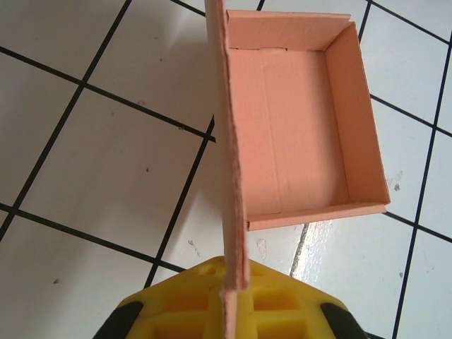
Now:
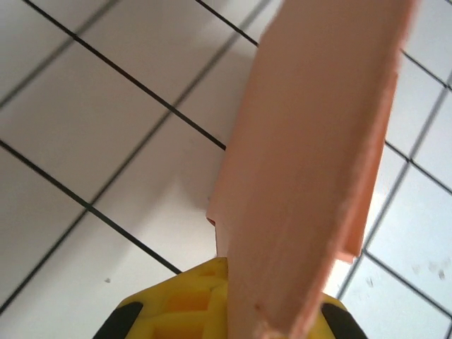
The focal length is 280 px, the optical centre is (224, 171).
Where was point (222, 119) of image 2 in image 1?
[141, 82]
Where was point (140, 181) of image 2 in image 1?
[66, 169]
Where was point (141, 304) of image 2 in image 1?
on the gripper
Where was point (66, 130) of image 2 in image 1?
out of view
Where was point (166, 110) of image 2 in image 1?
[76, 86]
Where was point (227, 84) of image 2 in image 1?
[138, 44]
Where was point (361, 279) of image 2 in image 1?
hidden
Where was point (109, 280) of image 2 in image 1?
[58, 281]
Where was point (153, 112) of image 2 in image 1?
[62, 92]
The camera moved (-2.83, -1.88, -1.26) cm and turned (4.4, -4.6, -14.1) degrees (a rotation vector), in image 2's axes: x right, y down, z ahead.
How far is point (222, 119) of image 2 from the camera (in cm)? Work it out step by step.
In image 1: (141, 82)
Lens distortion: small
Without the rotation = (141, 82) rotated by (-4.4, 4.6, 14.1) degrees = (187, 92)
Parallax in x = 187 − 222 = -35 px
Pixels from centre = 187 − 224 = -37 px
Depth = (focal length × move right − pixels from centre × move ahead) / parallax = (280 × (-2.83) − (-37) × (-1.26)) / (-35) = (-792.4 − 46.62) / (-35) = -839.02 / (-35) = 24.0 cm
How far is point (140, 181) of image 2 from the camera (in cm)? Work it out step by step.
In image 1: (66, 169)
Lens distortion: small
Without the rotation = (66, 169) rotated by (-4.4, 4.6, 14.1) degrees = (97, 156)
Parallax in x = 97 − 140 = -43 px
Pixels from centre = 97 − 224 = -127 px
Depth = (focal length × move right − pixels from centre × move ahead) / parallax = (280 × (-2.83) − (-127) × (-1.26)) / (-43) = (-792.4 − 160.02) / (-43) = -952.42 / (-43) = 22.1 cm
